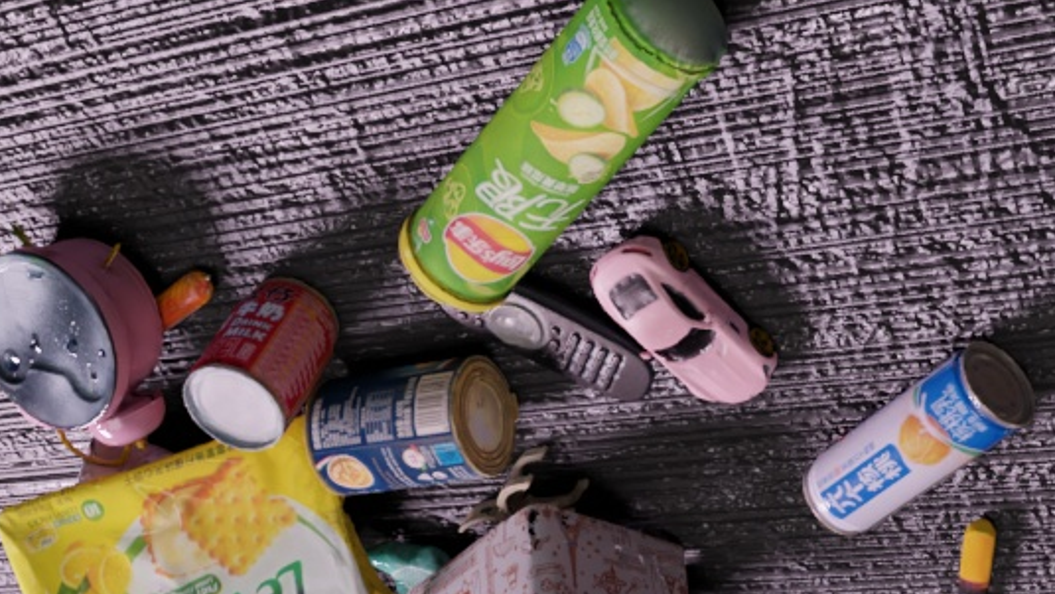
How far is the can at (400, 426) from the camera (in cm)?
110.8
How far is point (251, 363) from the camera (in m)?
1.064
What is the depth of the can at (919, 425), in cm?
100.7
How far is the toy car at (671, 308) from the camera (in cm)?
101.3
